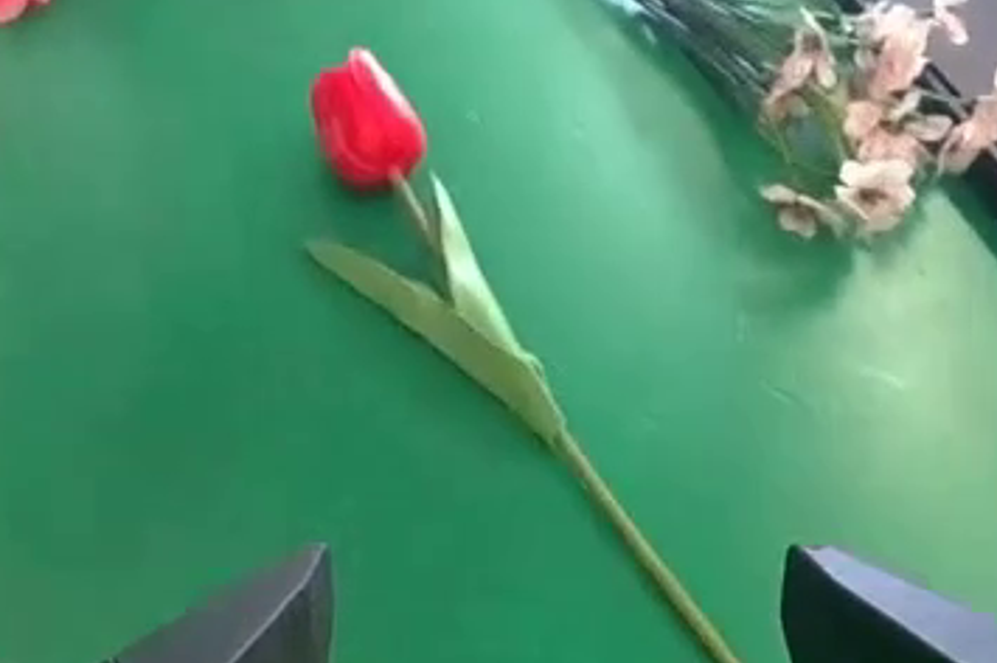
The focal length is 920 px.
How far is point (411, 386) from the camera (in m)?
0.279
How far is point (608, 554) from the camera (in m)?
0.260
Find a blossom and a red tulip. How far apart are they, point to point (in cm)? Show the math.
Blossom: pixel (978, 133), depth ≈ 38.4 cm
Red tulip: pixel (372, 133), depth ≈ 30.3 cm
Difference in the image plane ≈ 24.7 cm
Depth difference = 38.4 − 30.3 = 8.1 cm
Total distance = √(difference in the image plane² + depth difference²) = √(24.7² + 8.1²) = 26.0 cm
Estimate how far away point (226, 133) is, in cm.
32.7
